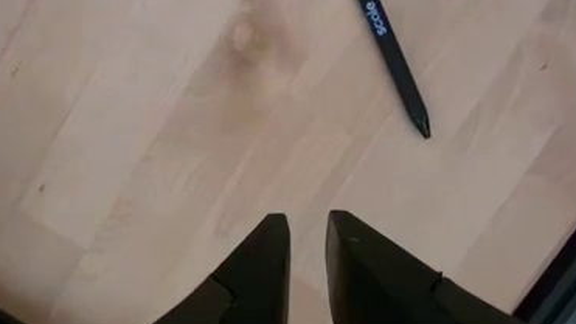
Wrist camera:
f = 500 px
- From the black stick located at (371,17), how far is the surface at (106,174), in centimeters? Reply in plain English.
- A straight line from the black stick located at (371,17) to the surface at (106,174) would be 16.9 centimeters long.
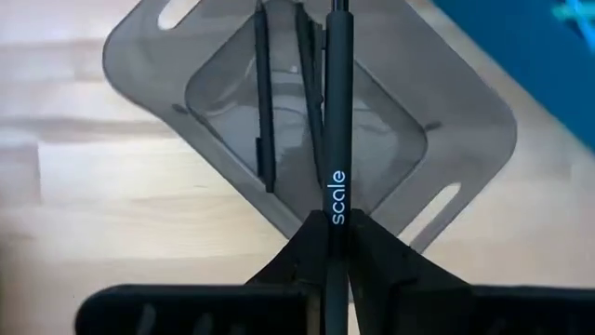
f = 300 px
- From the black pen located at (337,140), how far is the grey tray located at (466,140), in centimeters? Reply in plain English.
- A straight line from the black pen located at (337,140) to the grey tray located at (466,140) would be 18.6 centimeters long.
